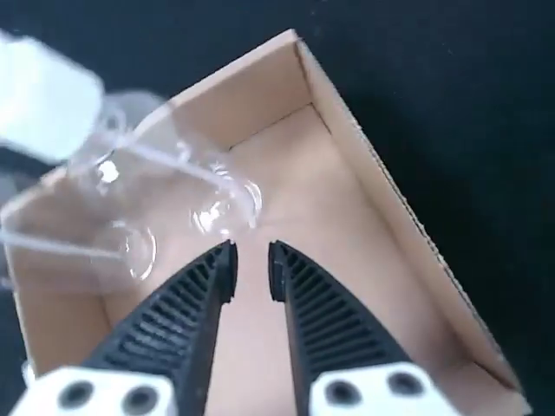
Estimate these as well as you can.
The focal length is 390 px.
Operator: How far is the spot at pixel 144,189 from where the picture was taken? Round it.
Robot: 8 inches.
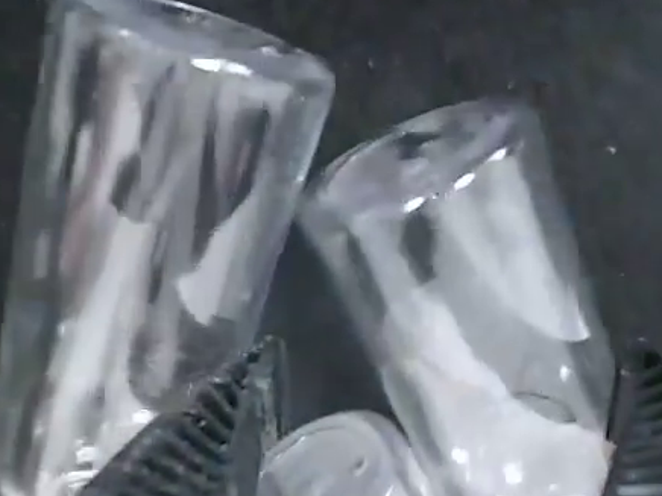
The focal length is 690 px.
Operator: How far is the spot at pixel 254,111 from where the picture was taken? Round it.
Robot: 5 inches.
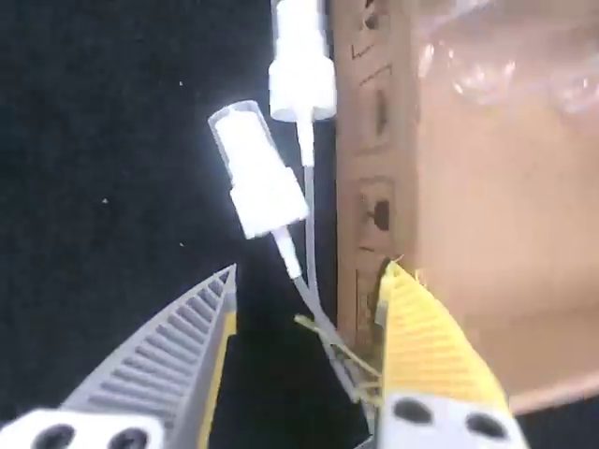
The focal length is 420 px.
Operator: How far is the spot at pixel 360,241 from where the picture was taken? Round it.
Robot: 6 inches.
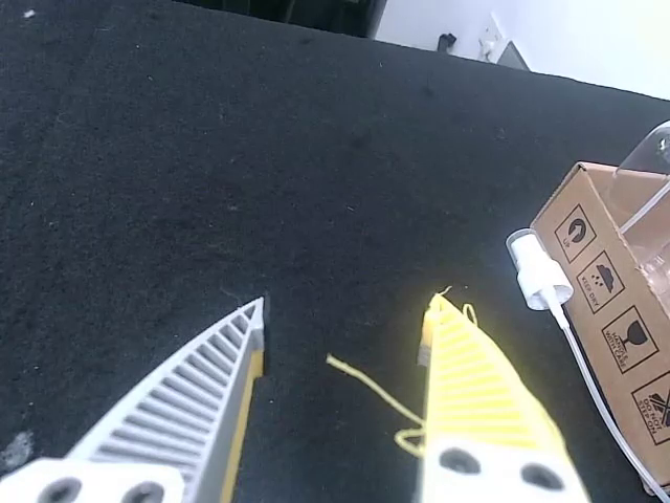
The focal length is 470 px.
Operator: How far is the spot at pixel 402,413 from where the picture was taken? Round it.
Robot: 8 inches.
